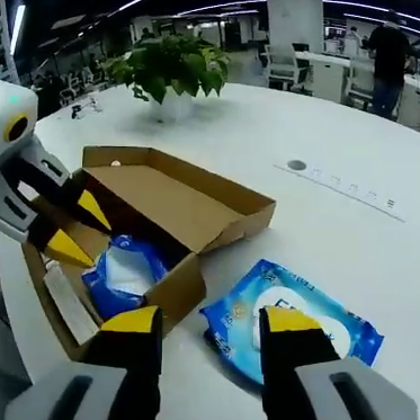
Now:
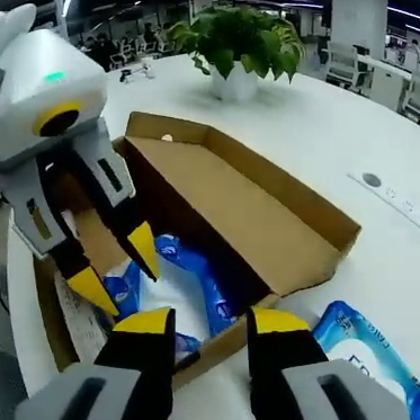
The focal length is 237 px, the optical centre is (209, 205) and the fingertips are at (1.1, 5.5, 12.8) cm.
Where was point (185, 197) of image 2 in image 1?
[131, 204]
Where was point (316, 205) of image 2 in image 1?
[232, 190]
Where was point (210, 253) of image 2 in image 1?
[154, 241]
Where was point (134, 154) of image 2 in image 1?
[91, 181]
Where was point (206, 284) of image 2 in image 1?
[154, 263]
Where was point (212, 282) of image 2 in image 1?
[158, 260]
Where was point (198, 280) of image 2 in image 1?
[147, 261]
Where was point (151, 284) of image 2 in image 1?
[114, 269]
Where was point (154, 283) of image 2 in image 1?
[116, 268]
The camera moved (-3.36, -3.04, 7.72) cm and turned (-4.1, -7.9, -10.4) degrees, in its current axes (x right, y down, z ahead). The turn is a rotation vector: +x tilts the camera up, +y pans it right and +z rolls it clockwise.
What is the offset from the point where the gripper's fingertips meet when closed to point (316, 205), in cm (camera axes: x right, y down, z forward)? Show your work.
Same point in image 1: (232, 190)
Lens distortion: too large to triangulate
Estimated depth ≈ 26.8 cm
Right of the camera ≈ 13.1 cm
Down from the camera ≈ 0.0 cm
Offset = (right, down, depth) - fingertips = (13.1, 0.0, 26.8) - (1.1, 5.5, 12.8) = (12.0, -5.5, 14.0) cm
Between the fingers? no
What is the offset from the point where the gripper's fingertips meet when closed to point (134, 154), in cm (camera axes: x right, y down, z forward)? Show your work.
Same point in image 1: (91, 181)
Lens distortion: too large to triangulate
Estimated depth ≈ 29.9 cm
Right of the camera ≈ -9.9 cm
Down from the camera ≈ -6.7 cm
Offset = (right, down, depth) - fingertips = (-9.9, -6.7, 29.9) - (1.1, 5.5, 12.8) = (-11.0, -12.2, 17.1) cm
Between the fingers? no
